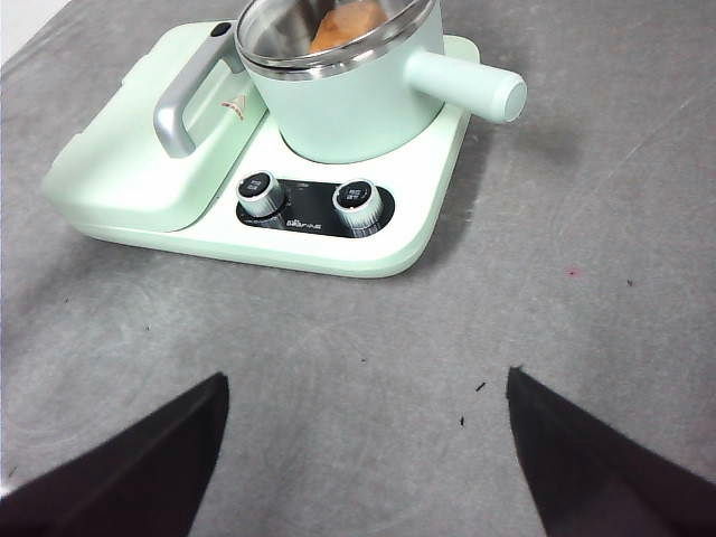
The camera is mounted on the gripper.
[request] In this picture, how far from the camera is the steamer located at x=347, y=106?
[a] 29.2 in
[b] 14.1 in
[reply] [b] 14.1 in
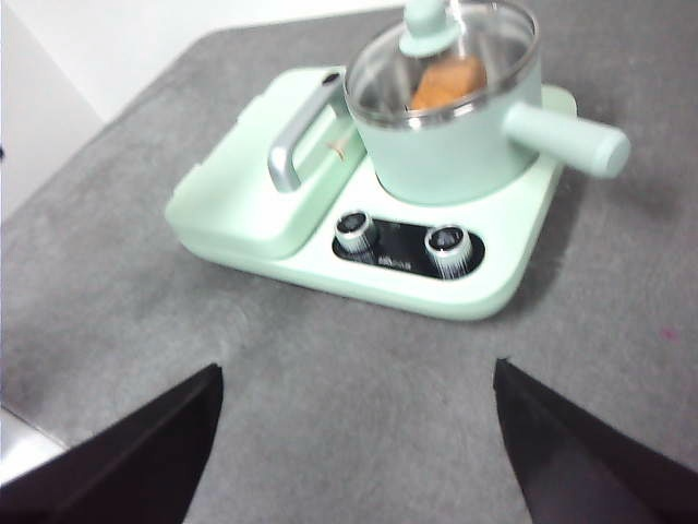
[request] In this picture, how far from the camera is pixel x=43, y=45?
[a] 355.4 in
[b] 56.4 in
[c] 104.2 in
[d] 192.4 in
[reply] [b] 56.4 in
